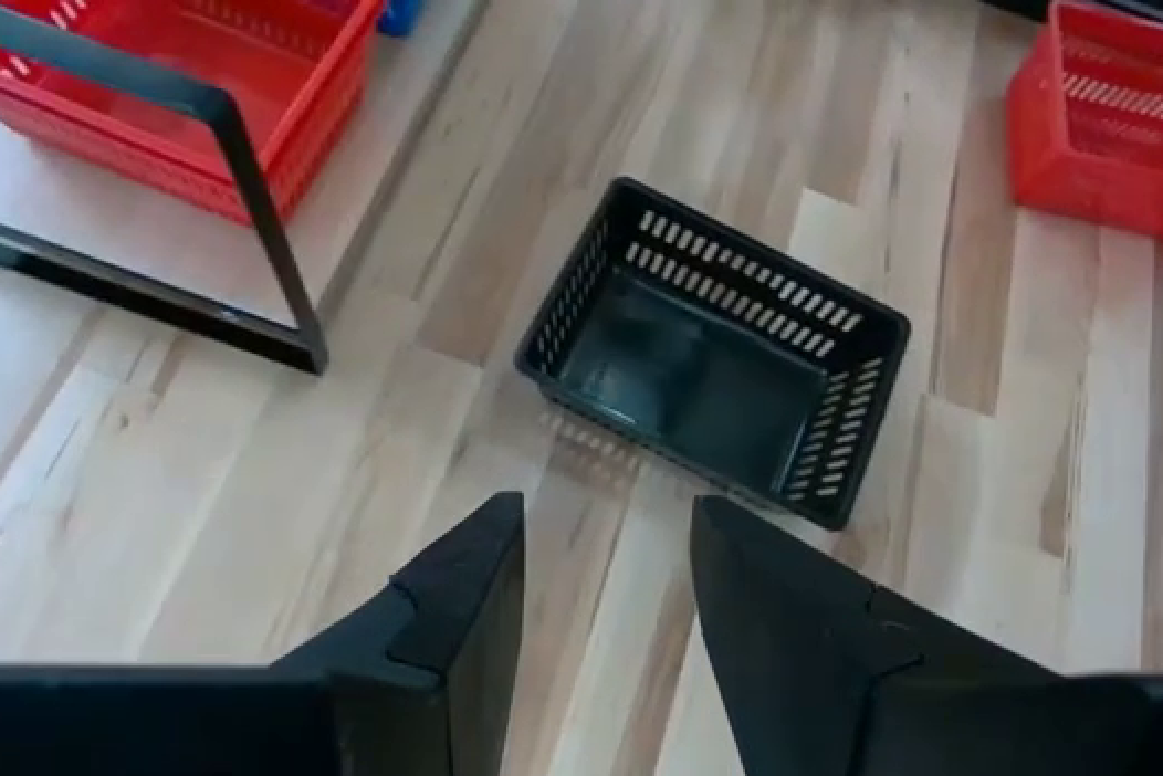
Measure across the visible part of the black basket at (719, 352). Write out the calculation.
Real span ≈ 11.3 cm
Edge pixels: (670, 459), (774, 251)
Span in the image = √((774 − 670)² + (459 − 251)²) = 233 px
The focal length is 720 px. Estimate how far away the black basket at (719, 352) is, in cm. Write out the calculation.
Depth = focal length × real span ÷ span in the image = 720 × 11.3 ÷ 233 = 34.9 cm
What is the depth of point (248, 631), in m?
0.310
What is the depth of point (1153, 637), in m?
0.362
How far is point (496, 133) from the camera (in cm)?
41.1
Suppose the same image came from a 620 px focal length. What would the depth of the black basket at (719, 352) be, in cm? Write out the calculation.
Depth = focal length × real span ÷ span in the image = 620 × 11.3 ÷ 233 = 30.1 cm
